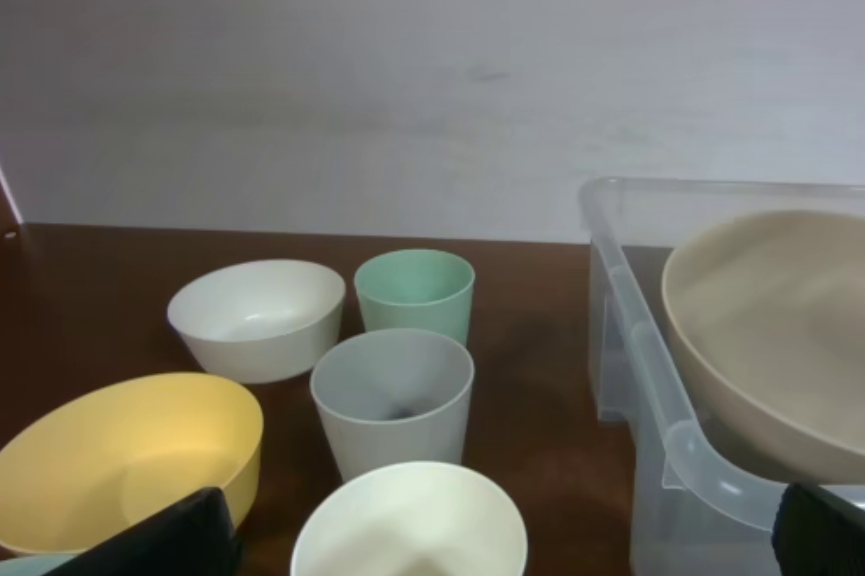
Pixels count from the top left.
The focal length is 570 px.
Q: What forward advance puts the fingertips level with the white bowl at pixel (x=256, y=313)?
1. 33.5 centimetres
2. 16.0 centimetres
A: 1
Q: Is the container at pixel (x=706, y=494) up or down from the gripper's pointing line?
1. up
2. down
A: 2
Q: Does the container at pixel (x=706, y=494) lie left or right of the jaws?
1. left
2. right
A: 2
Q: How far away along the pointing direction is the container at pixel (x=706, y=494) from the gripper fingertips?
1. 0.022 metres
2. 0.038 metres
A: 2
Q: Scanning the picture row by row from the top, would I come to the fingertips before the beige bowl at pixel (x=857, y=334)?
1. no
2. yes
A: 1
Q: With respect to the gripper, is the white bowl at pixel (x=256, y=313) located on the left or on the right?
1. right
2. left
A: 2
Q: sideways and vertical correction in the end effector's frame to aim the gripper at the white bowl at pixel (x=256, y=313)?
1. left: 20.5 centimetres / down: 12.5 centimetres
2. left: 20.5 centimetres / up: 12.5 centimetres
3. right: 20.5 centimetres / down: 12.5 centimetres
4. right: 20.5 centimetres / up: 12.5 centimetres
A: 1
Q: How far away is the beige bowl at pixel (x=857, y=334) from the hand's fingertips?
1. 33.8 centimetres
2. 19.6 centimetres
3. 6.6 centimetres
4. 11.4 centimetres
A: 1
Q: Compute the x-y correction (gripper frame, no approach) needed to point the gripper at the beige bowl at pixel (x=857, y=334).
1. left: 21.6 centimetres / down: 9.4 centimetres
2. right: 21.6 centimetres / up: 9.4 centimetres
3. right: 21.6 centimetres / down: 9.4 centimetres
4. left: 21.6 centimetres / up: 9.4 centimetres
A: 3
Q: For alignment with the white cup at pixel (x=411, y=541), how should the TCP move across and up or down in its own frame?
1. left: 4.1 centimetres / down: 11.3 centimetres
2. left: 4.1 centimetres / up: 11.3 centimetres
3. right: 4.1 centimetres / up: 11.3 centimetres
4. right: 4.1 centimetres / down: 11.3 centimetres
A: 1
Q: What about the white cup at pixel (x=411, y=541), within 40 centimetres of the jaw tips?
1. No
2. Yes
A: 2
